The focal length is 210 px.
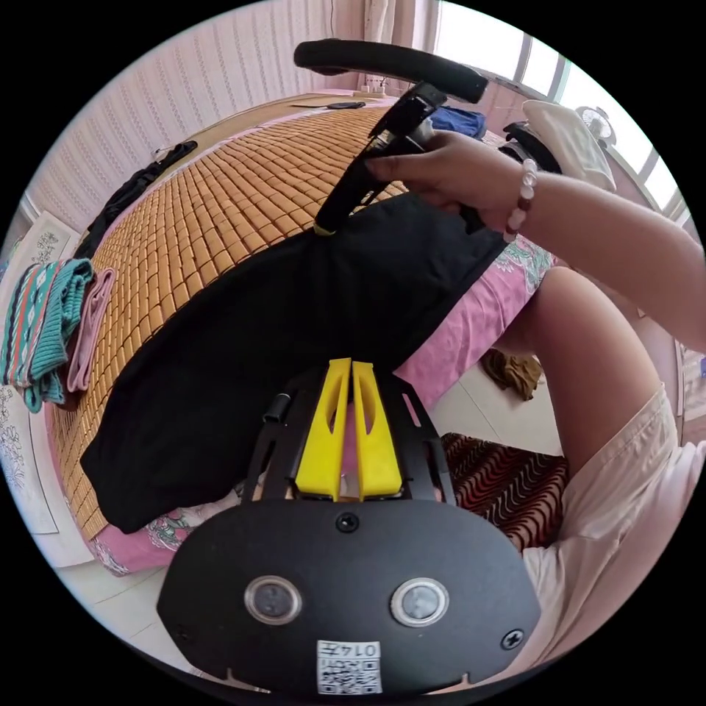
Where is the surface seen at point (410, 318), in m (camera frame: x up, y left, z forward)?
(0.043, -0.059, 0.215)

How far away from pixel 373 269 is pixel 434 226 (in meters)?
0.13

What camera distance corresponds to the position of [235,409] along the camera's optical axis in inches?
7.35

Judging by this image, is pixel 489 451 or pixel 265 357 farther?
pixel 489 451

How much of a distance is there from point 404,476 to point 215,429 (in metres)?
0.20

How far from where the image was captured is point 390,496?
0.197ft

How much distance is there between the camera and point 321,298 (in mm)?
214

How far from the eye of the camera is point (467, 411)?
2.471 ft

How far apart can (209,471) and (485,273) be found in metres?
0.41

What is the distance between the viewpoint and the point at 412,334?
212 millimetres

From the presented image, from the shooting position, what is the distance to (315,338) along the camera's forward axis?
206 millimetres

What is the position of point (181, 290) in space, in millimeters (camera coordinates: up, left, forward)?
(101, 259, 231)

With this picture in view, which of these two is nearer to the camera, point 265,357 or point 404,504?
point 404,504

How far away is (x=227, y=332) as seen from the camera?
0.20 metres

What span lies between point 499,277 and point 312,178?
1.239 feet

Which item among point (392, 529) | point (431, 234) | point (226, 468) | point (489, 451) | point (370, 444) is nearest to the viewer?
point (392, 529)

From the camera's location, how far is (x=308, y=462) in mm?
67

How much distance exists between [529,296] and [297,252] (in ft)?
1.24

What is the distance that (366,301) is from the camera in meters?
0.22

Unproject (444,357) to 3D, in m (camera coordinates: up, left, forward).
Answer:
(0.002, -0.102, 0.225)

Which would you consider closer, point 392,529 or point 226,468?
point 392,529

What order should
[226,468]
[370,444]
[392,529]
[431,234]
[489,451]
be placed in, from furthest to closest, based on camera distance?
1. [489,451]
2. [431,234]
3. [226,468]
4. [370,444]
5. [392,529]

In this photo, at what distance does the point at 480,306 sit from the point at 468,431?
2.247ft
